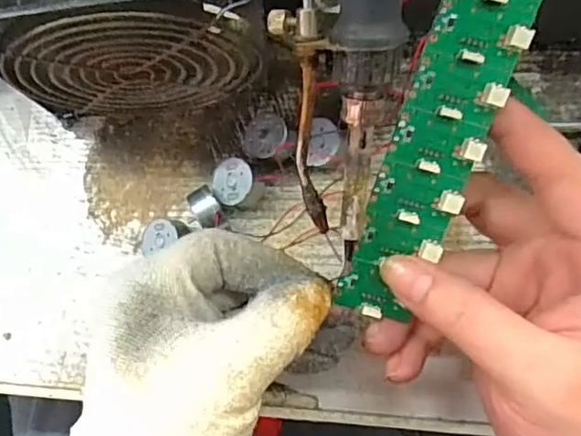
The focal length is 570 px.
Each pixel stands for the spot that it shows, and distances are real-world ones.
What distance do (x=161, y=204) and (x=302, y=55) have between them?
13.9 centimetres

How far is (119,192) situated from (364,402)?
6.40 inches

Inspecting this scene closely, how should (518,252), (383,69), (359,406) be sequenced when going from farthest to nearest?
(359,406) > (518,252) > (383,69)

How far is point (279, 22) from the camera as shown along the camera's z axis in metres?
0.188

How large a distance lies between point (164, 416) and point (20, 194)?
16.9 centimetres

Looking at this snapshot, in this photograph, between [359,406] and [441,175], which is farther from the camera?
[359,406]

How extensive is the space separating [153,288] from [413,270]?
0.096 meters

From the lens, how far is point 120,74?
24.2 cm

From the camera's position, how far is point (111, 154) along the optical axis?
0.987 ft

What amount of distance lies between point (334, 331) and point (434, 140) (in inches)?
3.32

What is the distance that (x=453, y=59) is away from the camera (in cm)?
21.0

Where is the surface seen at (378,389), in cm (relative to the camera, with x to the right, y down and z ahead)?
(3.9, 8.1, 28.7)

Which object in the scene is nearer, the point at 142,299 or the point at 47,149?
the point at 142,299

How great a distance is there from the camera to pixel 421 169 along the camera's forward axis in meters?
0.219

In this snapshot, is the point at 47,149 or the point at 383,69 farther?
the point at 47,149

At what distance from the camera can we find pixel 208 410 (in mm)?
192

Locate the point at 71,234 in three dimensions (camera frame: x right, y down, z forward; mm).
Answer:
(-120, 9, 293)

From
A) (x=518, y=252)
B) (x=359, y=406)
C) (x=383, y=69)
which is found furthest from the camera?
(x=359, y=406)

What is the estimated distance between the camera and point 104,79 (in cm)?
24.4

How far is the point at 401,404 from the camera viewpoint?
0.939 feet

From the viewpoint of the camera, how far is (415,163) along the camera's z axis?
21.9cm

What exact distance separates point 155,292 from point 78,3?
0.109 metres

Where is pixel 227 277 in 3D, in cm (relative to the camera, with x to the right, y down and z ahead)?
(-2.6, 2.4, 22.7)
